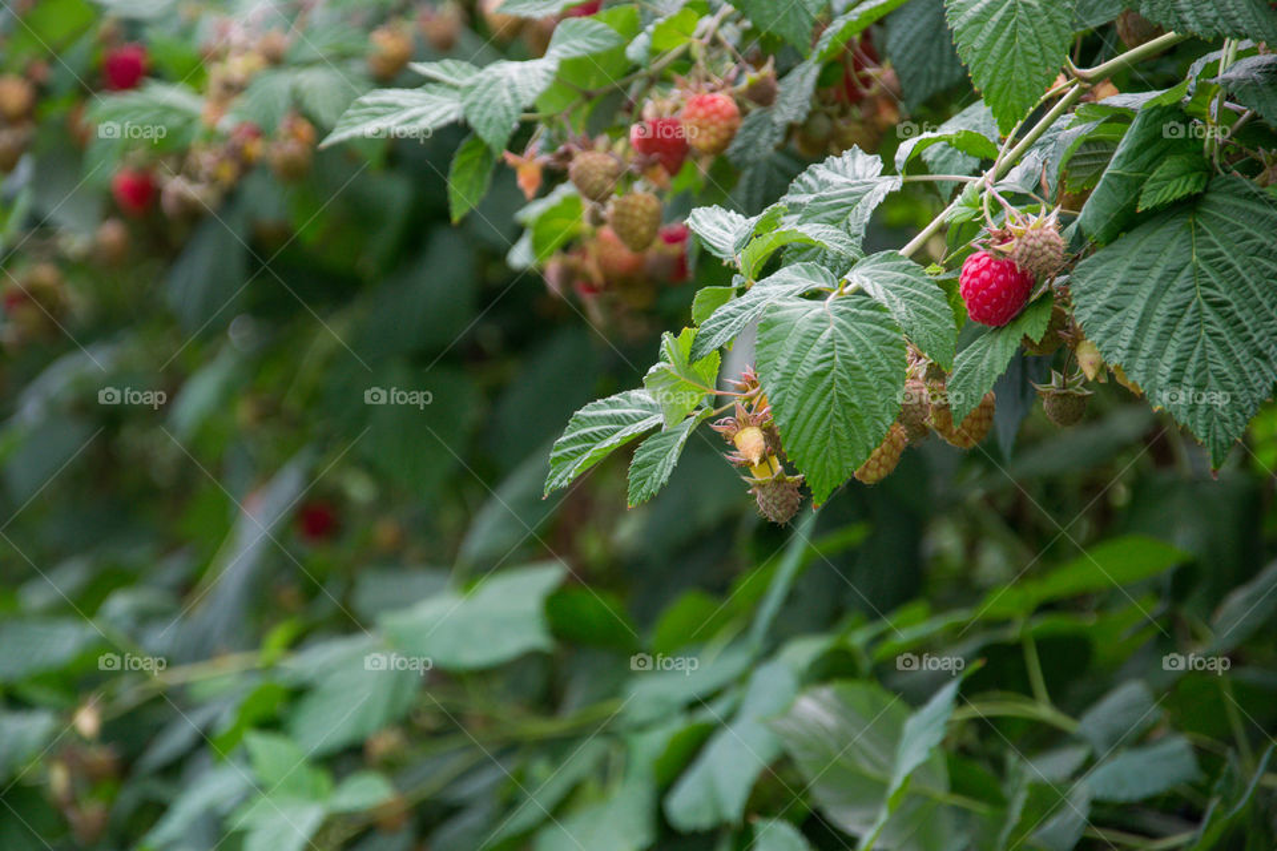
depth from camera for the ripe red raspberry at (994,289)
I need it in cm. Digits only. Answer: 47
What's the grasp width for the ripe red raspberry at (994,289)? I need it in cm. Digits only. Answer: 2
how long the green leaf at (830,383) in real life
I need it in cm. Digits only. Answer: 5
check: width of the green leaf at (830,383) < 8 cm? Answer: yes
